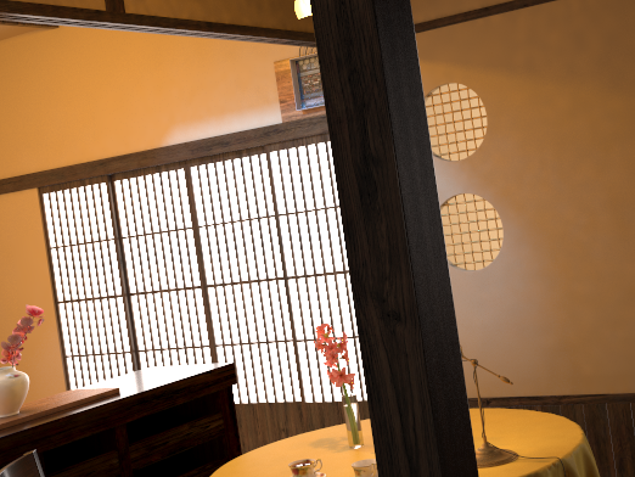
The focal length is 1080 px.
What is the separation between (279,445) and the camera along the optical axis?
4.16 m

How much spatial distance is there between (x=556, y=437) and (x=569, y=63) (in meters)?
2.36

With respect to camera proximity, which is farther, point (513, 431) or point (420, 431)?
point (513, 431)

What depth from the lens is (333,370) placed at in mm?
3875

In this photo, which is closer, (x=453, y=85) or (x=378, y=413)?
(x=378, y=413)

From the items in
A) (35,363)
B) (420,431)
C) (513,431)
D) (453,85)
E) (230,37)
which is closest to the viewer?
(420,431)

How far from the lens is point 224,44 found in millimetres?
6543

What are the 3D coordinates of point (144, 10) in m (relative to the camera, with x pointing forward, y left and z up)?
(4.60, 0.73, 0.97)

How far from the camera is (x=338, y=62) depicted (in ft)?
5.01

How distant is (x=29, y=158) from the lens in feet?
24.9

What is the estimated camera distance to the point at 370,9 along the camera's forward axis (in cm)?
149

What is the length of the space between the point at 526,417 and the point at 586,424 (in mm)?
1642

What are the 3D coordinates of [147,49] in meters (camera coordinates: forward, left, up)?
(6.89, 1.08, 1.21)

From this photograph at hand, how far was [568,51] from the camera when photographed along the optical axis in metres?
5.34

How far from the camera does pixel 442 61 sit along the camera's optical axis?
226 inches

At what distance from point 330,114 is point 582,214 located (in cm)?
406

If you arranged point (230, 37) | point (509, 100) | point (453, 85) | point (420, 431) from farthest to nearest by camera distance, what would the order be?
point (453, 85)
point (509, 100)
point (230, 37)
point (420, 431)

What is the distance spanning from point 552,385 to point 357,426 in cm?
197

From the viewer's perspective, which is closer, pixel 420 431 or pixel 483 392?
pixel 420 431

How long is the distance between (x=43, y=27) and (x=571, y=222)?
12.6 ft

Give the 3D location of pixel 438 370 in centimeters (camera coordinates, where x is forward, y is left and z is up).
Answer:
(153, -17, -19)

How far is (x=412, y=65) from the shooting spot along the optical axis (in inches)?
61.4

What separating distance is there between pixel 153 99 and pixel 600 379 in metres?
3.29
